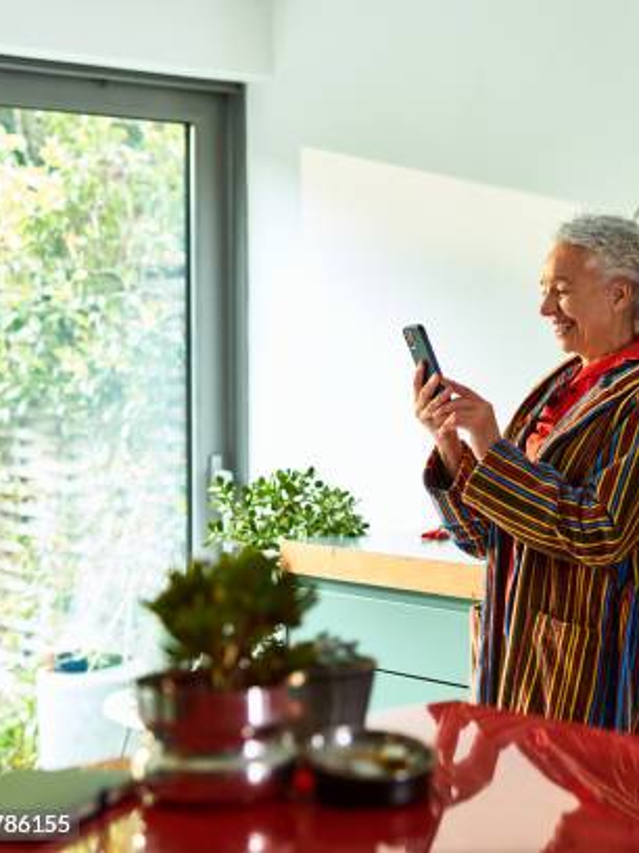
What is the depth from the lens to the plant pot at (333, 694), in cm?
136.9
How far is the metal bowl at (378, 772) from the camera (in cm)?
136.5
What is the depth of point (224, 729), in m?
1.310
